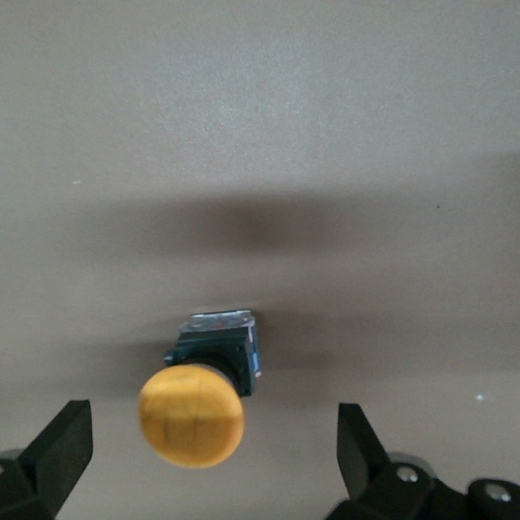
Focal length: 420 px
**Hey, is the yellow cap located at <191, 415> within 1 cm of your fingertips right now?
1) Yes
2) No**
2

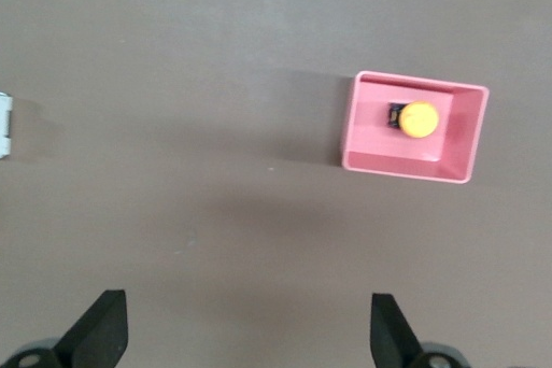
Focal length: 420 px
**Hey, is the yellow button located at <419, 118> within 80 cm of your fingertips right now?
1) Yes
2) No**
1

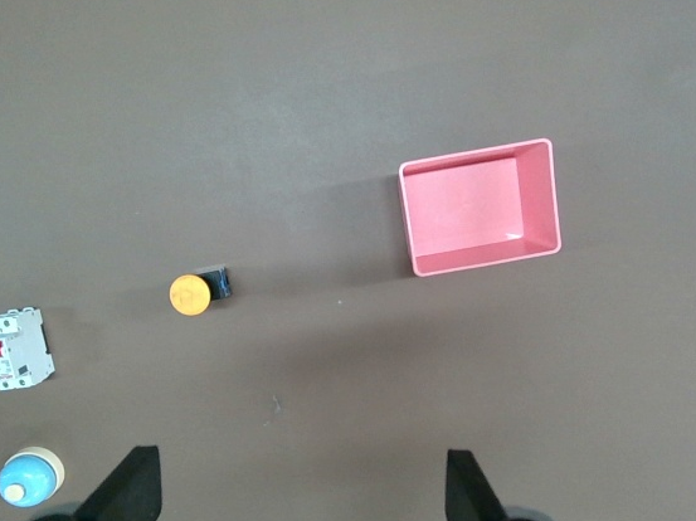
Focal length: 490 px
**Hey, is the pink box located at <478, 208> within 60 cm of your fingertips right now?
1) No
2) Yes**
2

